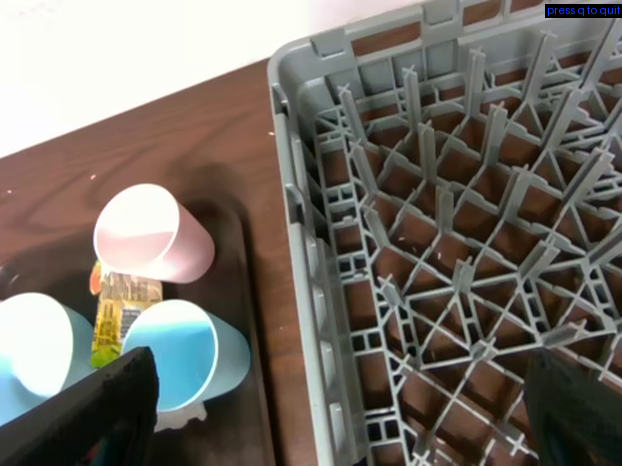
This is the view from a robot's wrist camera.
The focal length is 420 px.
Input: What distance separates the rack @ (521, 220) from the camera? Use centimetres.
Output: It's 32.9 cm away.
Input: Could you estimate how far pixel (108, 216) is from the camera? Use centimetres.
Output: It's roughly 36.6 cm from the lens.
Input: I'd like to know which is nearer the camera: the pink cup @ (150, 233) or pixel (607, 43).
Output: The closer one is pixel (607, 43).
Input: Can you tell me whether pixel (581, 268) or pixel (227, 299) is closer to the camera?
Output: The nearer one is pixel (581, 268).
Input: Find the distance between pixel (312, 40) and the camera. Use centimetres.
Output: Somewhere near 35.0 cm.
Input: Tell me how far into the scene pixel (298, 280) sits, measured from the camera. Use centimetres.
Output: It's roughly 28.1 cm from the lens.
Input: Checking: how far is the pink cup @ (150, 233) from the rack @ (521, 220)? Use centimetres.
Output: Just about 32.1 cm.
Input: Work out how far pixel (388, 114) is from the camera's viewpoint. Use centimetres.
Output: Close to 40.5 cm.
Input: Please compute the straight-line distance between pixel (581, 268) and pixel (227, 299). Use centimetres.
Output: That's roughly 30.0 cm.
